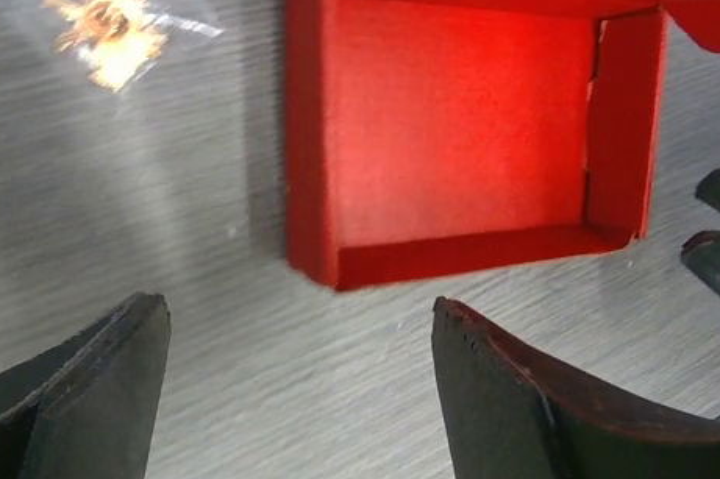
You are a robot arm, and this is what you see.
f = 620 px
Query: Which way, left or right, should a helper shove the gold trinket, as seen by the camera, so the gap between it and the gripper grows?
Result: left
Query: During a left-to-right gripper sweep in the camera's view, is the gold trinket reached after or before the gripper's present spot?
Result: before
